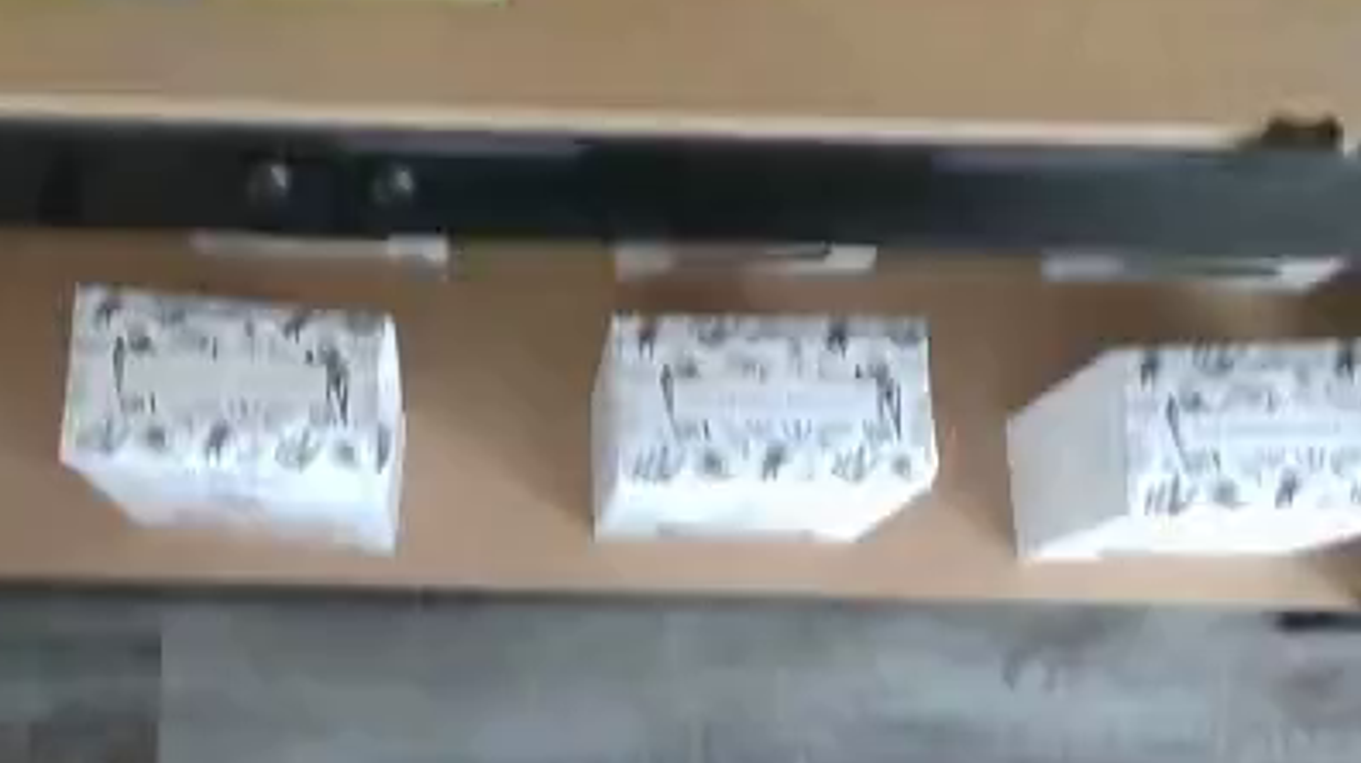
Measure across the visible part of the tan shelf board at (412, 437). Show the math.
True span ≈ 14.7 cm
Opposite edges: (409, 586), (416, 273)
Span in the image = sqrt((416 - 409)^2 + (586 - 273)^2) = 313 px
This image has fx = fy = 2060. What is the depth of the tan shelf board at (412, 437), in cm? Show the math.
Depth = focal length * true span / span in the image = 2060 * 14.7 / 313 = 96.7 cm
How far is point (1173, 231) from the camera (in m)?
0.36
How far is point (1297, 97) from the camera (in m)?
0.32
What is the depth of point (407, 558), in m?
0.95
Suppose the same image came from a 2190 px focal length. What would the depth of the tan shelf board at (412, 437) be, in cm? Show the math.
Depth = focal length * true span / span in the image = 2190 * 14.7 / 313 = 102.9 cm
